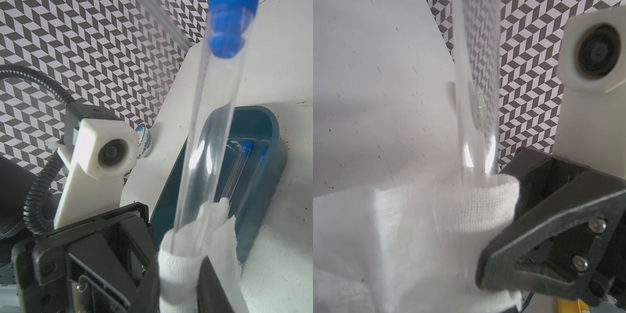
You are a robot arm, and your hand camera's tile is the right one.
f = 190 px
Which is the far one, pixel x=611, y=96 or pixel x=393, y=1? Pixel x=393, y=1
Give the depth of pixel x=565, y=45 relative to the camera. About 101 mm
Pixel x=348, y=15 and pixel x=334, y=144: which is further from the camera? Pixel x=348, y=15
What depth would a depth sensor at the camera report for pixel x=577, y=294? About 97 mm
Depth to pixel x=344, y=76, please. About 246 mm
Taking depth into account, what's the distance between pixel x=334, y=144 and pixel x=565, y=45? About 223 mm
